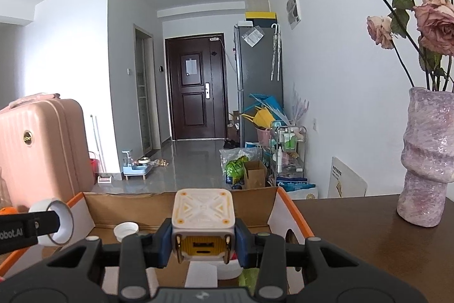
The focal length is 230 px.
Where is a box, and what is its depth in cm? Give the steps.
Position in the image: (255, 171)
Endpoints: (244, 175), (266, 174)
Span in pixels = sqrt((266 - 244)**2 + (175 - 174)**2) = 22 px
Physical span ~ 20.1 cm
Distance from the camera = focal length * physical span / span in pixels = 230 * 20.1 / 22 = 210.1 cm
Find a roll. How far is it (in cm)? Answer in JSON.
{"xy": [62, 237], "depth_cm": 17.9}
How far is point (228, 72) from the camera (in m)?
4.223
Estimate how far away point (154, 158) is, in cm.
352.3
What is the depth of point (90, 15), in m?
2.132
